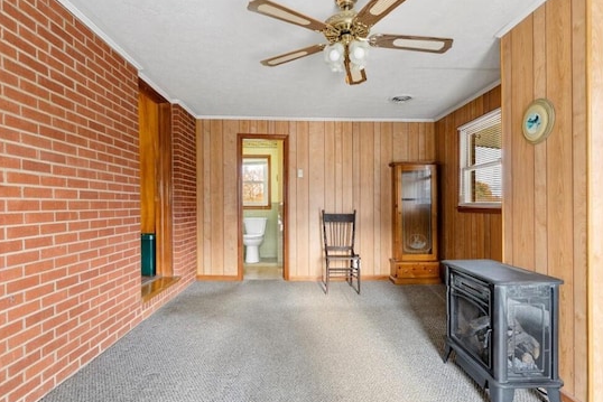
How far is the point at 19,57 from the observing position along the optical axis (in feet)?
5.14

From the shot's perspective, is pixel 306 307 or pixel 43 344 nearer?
pixel 43 344

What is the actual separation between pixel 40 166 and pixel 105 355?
127 centimetres

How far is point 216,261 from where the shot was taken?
163 inches

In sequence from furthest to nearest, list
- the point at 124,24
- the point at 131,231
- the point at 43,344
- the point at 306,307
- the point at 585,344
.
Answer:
the point at 306,307, the point at 131,231, the point at 124,24, the point at 43,344, the point at 585,344

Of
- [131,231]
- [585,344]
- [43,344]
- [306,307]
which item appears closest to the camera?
[585,344]

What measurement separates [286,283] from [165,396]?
2.39m

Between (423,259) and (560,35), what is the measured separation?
282 centimetres

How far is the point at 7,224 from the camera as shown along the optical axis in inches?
58.0

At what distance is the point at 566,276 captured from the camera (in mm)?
1482

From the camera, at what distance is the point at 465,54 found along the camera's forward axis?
238cm

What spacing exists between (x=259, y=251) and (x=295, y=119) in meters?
2.58

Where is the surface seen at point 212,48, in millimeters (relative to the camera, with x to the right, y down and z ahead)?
(-650, -1117, 2337)

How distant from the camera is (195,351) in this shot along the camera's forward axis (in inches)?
84.4

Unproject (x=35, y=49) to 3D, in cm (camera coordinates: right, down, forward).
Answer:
(-136, -77, 166)

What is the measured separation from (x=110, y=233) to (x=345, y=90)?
242 centimetres

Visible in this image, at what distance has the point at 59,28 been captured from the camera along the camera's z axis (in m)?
1.82

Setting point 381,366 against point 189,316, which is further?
point 189,316

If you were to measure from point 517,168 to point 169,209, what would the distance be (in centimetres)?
319

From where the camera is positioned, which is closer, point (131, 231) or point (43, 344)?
point (43, 344)

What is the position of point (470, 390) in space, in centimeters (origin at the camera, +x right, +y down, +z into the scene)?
(93, 104, 163)

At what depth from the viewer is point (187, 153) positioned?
384cm

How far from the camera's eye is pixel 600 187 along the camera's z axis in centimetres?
138
